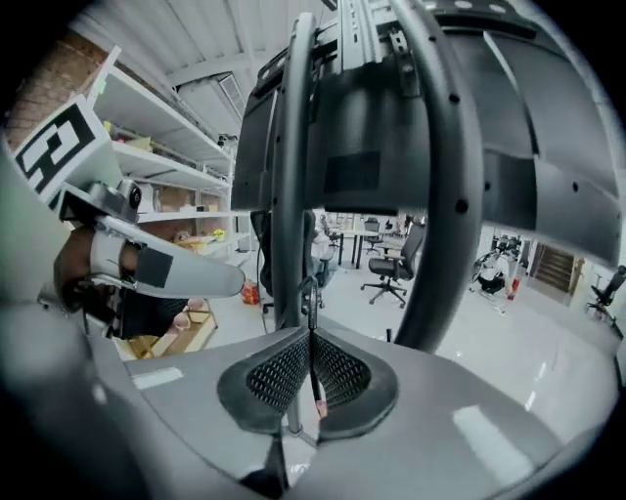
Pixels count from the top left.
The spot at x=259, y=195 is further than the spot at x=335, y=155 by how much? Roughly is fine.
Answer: about 17 centimeters
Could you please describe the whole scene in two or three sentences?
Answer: A wide fisheye view looks past a gripper with dark, textured finger pads towards two dark upright poles and the back of a large black panel mounted on them. To the left are white shelves against a brick wall and another device carrying a black-and-white square marker. Behind the poles, a bright room with a glossy pale floor holds office chairs and tables.
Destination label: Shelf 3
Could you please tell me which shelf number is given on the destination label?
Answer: Shelf 3
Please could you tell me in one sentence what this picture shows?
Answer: It shows a gripper's close-up view of a stand with dark poles holding a large black panel, in a bright indoor workspace with shelves and chairs.
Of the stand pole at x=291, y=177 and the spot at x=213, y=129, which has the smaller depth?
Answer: the stand pole at x=291, y=177
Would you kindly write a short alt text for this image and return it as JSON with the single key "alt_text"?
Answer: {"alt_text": "Fisheye view from a gripper facing dark upright poles and a large black panel in a bright workspace with shelves and office chairs"}
